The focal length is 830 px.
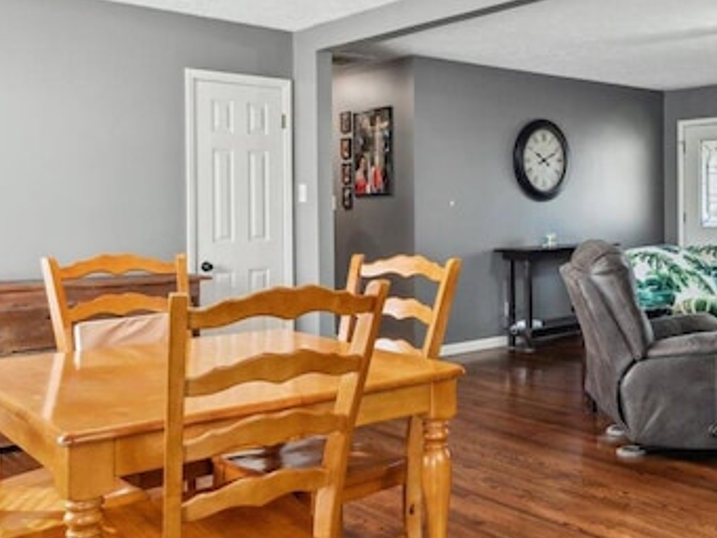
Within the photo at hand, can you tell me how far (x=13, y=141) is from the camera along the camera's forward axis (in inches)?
188

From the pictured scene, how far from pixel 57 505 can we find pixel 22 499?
12cm

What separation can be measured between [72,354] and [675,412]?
2660 millimetres

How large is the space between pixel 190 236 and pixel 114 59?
1.12 meters

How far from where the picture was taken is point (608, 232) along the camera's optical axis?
8.00 metres

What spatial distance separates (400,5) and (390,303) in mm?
2656

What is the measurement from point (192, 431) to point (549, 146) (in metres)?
6.11

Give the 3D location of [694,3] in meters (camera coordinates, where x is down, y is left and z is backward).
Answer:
(-1.63, -2.06, -4.78)

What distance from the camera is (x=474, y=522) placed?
3.20 metres

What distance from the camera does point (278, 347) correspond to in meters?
2.70

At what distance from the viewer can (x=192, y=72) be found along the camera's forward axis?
527cm

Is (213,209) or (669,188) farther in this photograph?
(669,188)

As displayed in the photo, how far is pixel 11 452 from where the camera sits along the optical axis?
4.52 m

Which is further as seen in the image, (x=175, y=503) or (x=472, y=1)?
(x=472, y=1)

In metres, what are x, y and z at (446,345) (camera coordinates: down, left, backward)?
(0.62, -0.73, -6.75)

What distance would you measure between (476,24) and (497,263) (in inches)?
92.7

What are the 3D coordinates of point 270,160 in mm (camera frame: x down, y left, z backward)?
(-724, 572, -5628)

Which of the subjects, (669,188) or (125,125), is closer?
(125,125)

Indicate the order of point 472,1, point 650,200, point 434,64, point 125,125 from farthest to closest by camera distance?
point 650,200
point 434,64
point 125,125
point 472,1

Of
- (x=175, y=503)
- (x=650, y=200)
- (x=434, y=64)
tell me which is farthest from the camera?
(x=650, y=200)

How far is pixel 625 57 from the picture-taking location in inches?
258

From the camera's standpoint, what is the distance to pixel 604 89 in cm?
791

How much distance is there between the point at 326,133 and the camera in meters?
5.63
